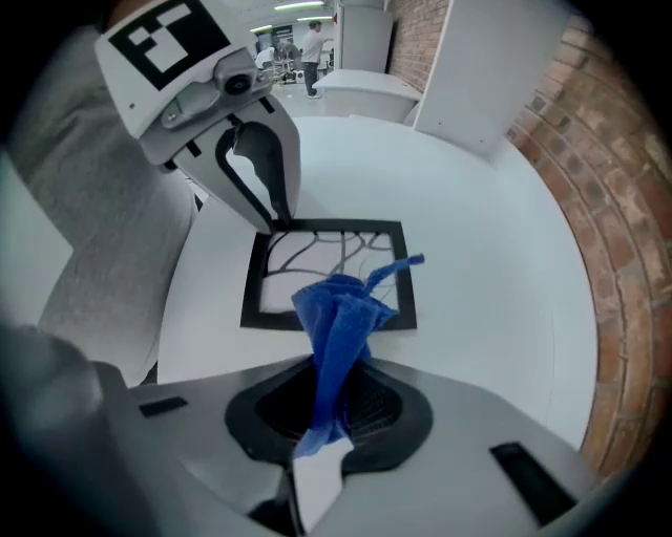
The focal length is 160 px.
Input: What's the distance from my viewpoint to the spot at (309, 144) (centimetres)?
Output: Looking through the camera, the spot at (309, 144) is about 23.0 centimetres away.
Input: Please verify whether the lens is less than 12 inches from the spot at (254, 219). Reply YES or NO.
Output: YES.
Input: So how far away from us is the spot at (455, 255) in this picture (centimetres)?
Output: The depth of the spot at (455, 255) is 15.6 centimetres.
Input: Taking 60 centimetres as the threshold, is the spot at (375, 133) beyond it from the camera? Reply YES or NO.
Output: NO.
